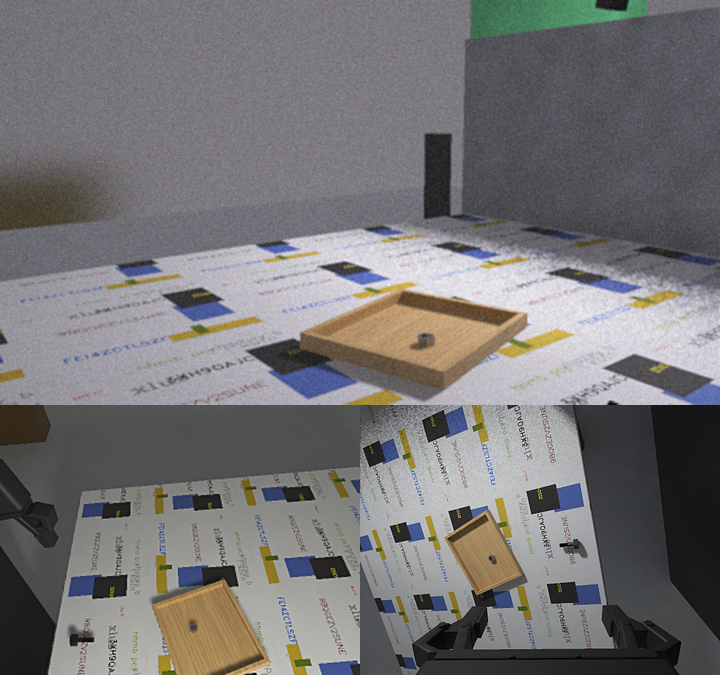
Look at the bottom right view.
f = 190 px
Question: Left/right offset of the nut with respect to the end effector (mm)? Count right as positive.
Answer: -117

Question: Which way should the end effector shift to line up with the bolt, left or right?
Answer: right

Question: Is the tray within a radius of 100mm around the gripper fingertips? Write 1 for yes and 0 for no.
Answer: 0

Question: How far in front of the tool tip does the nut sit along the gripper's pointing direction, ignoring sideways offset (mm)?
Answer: 269

